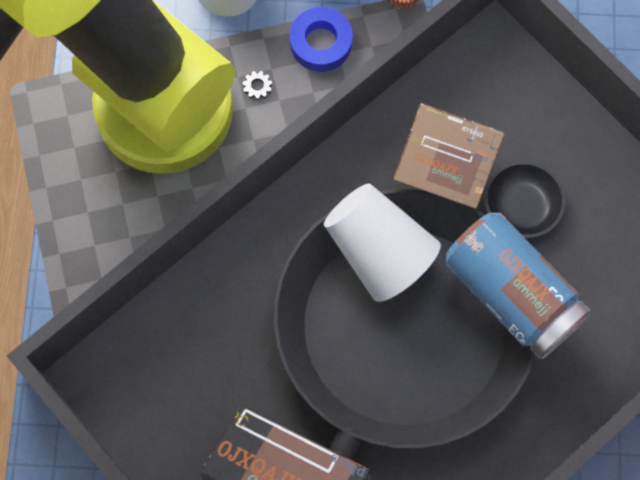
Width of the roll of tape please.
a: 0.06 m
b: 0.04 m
a

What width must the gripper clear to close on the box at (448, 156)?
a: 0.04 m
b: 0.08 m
b

